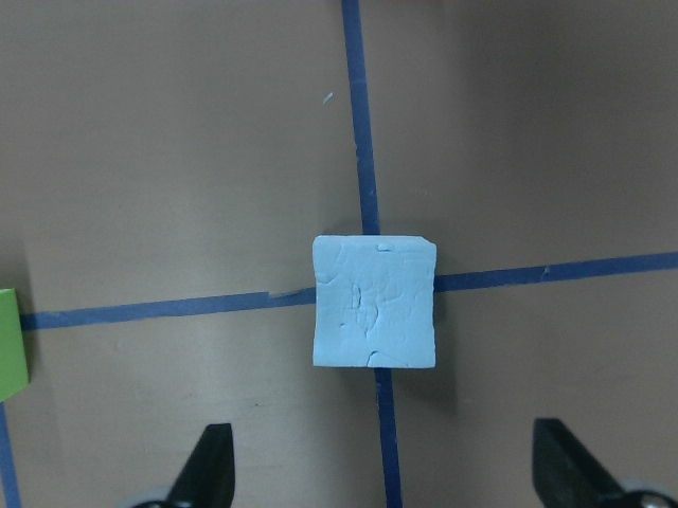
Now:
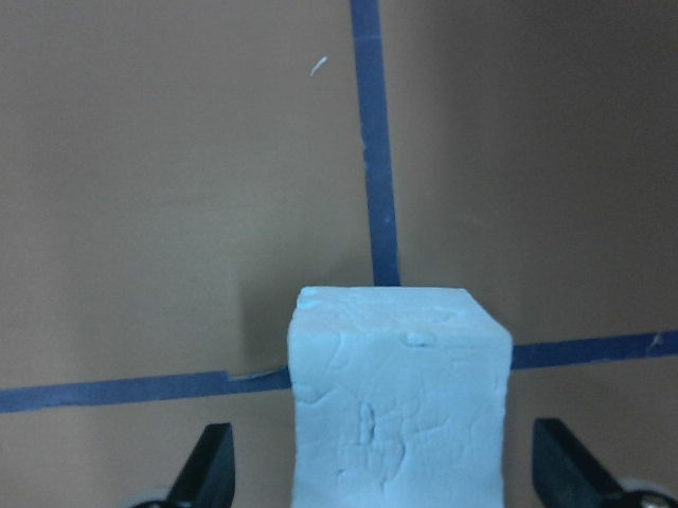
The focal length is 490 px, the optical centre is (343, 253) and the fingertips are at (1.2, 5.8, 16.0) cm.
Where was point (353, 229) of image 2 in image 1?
[349, 200]
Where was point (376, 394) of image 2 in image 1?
[361, 278]
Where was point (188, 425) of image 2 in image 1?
[240, 329]
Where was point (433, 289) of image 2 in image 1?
[400, 236]
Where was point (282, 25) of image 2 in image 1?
[304, 72]
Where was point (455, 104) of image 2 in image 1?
[415, 119]
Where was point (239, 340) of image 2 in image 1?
[277, 273]
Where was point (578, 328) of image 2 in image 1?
[495, 261]
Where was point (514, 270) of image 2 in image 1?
[453, 224]
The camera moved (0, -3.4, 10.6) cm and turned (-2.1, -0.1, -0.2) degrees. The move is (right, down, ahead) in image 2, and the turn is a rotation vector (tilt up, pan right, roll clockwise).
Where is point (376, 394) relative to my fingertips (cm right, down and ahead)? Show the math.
Same point in image 1: (361, 278)
Lens distortion: small
Without the rotation = (361, 278) rotated by (2.1, 0.1, 0.2) degrees = (362, 260)
Parallax in y = 260 - 394 = -134 px
Pixels from centre = 260 - 253 = 7 px
Depth = (focal length * move down - pixels from centre * move ahead) / parallax = (490 * (-3.4) - 7 * 10.6) / (-134) = (-1666 - 74.2) / (-134) = -1740.2 / (-134) = 13.0 cm
Right of the camera = (x - centre x) * depth / focal length = (376 - 343) * 13.0 / 490 = 0.9 cm
Down from the camera = (y - centre y) * depth / focal length = (394 - 253) * 13.0 / 490 = 3.7 cm
Offset = (right, down, depth) - fingertips = (0.9, 3.7, 13.0) - (1.2, 5.8, 16.0) = (-0.3, -2.1, -3.0) cm
Between the fingers? no
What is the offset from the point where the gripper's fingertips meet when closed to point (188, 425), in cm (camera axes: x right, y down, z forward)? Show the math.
Same point in image 1: (240, 329)
Lens distortion: small
Without the rotation = (240, 329) rotated by (2.1, 0.1, 0.2) degrees = (241, 310)
Parallax in y = 310 - 425 = -115 px
Pixels from centre = 310 - 253 = 57 px
Depth = (focal length * move down - pixels from centre * move ahead) / parallax = (490 * (-3.4) - 57 * 10.6) / (-115) = (-1666 - 604.2) / (-115) = -2270.2 / (-115) = 19.7 cm
Right of the camera = (x - centre x) * depth / focal length = (188 - 343) * 19.7 / 490 = -6.2 cm
Down from the camera = (y - centre y) * depth / focal length = (425 - 253) * 19.7 / 490 = 6.9 cm
Offset = (right, down, depth) - fingertips = (-6.2, 6.9, 19.7) - (1.2, 5.8, 16.0) = (-7.4, 1.1, 3.7) cm
Between the fingers? no
